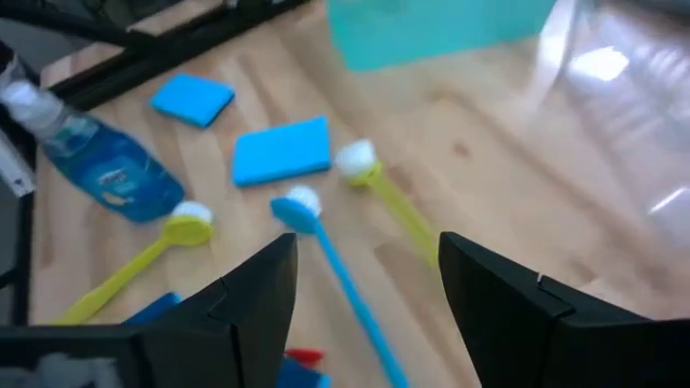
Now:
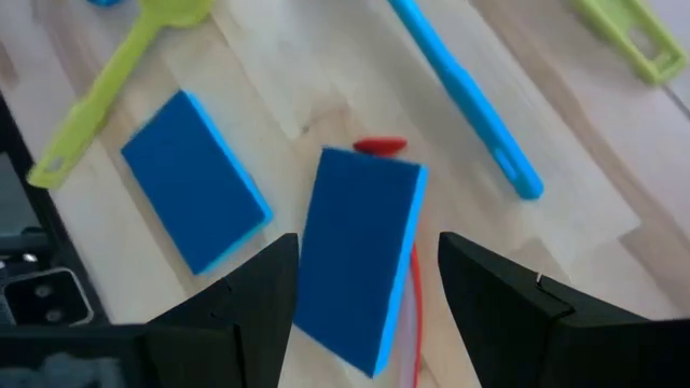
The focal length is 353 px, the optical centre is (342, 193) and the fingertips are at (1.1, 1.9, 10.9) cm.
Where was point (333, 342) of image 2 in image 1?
out of view
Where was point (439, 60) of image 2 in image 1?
[350, 296]
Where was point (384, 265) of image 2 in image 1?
out of view
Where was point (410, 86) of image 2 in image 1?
[333, 310]
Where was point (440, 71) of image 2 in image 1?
[353, 302]
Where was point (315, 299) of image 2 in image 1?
out of view
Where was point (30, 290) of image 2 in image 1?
out of view
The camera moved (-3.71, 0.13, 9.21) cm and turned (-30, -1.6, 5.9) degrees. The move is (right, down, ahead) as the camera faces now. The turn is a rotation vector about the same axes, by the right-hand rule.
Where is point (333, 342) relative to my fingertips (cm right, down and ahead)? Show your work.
Same point in image 1: out of view, so can't triangulate
Estimated depth ≈ 18.5 cm
Right of the camera = (x - centre x) * depth / focal length = (333 - 342) * 18.5 / 353 = -0.5 cm
Down from the camera = (y - centre y) * depth / focal length = (342 - 193) * 18.5 / 353 = 7.8 cm
From the fingertips = (right, down, depth) - fingertips = (-0.5, 7.8, 18.5) - (1.1, 1.9, 10.9) = (-1.6, 5.9, 7.6) cm
Is that point where the fingertips would close? no
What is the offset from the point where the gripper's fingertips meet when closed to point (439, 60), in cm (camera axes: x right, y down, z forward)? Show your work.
Same point in image 1: (350, 296)
Lens distortion: small
Corrected for the turn = (350, 296) rotated by (30, 1.6, -5.9) degrees = (361, 105)
Disparity in x = 361 - 439 = -78 px
Pixels from centre = 361 - 342 = 19 px
Depth = (focal length * move right - pixels from centre * move ahead) / disparity = (353 * (-3.71) - 19 * 9.21) / (-78) = (-1309.63 - 174.99) / (-78) = -1484.62 / (-78) = 19.0 cm
Right of the camera = (x - centre x) * depth / focal length = (439 - 342) * 19.0 / 353 = 5.2 cm
Down from the camera = (y - centre y) * depth / focal length = (60 - 193) * 19.0 / 353 = -7.2 cm
From the fingertips = (right, down, depth) - fingertips = (5.2, -7.2, 19.0) - (1.1, 1.9, 10.9) = (4.1, -9.1, 8.1) cm
Is that point where the fingertips would close? no
